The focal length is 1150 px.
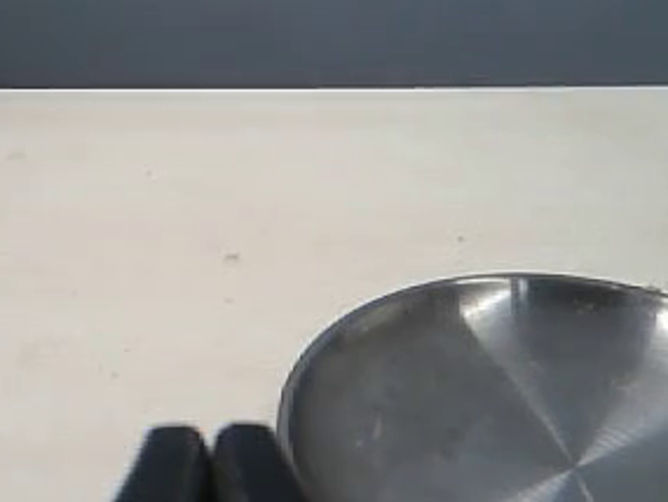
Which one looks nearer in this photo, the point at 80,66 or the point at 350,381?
the point at 350,381

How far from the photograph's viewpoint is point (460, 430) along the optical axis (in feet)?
1.420

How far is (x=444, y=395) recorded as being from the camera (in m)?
0.448

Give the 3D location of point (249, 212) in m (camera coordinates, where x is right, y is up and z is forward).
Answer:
(-0.042, 0.019, 0.570)

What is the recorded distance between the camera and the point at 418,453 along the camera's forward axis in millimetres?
420

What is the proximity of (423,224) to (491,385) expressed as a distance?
13.0 cm

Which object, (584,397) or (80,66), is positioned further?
(80,66)

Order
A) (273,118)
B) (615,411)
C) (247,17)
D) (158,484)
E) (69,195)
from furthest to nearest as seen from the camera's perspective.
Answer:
1. (247,17)
2. (273,118)
3. (69,195)
4. (615,411)
5. (158,484)

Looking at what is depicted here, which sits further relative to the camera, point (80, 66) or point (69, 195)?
point (80, 66)

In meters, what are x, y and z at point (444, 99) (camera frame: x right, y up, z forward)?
(0.065, 0.090, 0.696)

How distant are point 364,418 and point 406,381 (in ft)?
0.093

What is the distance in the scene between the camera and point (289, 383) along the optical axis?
0.432 metres

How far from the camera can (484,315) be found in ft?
1.578

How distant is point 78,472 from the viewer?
403mm

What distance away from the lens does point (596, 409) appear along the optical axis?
44.5cm

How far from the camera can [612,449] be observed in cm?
42.8

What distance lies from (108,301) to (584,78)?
2.231 feet

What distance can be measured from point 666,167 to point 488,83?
1.497 feet

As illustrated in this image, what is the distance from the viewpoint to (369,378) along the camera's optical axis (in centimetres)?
44.8

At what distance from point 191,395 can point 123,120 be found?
261 millimetres

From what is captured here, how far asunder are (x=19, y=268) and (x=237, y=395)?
0.138m

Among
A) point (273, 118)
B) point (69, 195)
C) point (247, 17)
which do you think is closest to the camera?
point (69, 195)

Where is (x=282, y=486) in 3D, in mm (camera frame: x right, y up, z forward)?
(-5, -21, 102)
